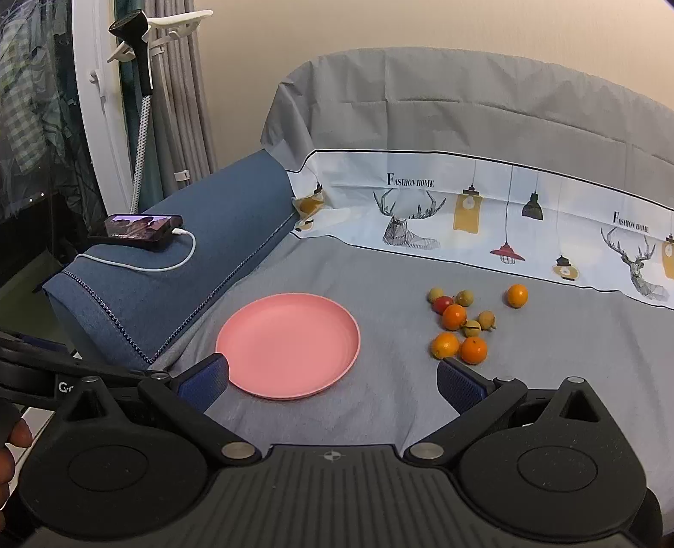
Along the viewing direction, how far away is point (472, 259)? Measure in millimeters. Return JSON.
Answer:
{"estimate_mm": 605}
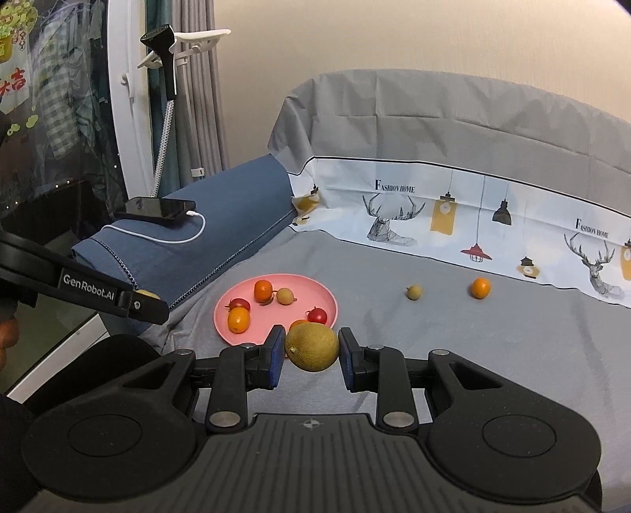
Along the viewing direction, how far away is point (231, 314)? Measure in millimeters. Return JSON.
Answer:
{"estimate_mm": 440}
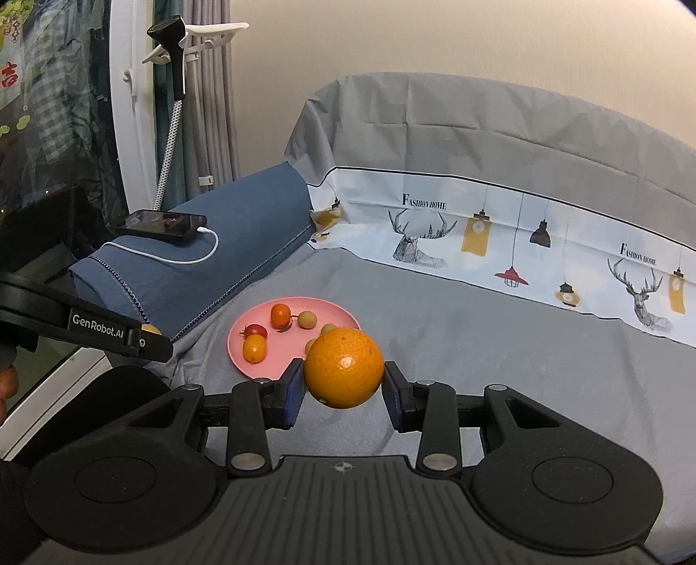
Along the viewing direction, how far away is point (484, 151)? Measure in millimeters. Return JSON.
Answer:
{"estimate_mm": 661}
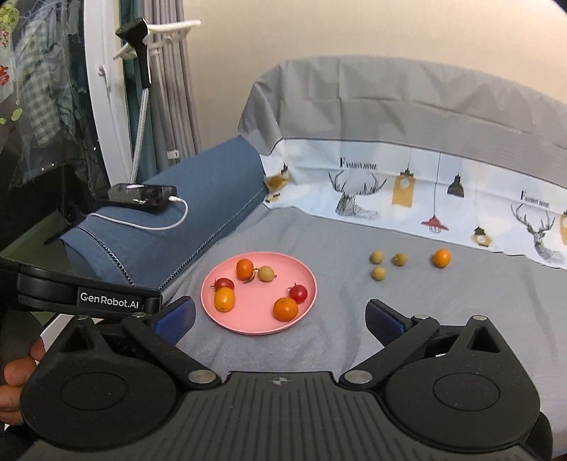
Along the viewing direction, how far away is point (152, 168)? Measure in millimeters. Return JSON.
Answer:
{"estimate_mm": 915}
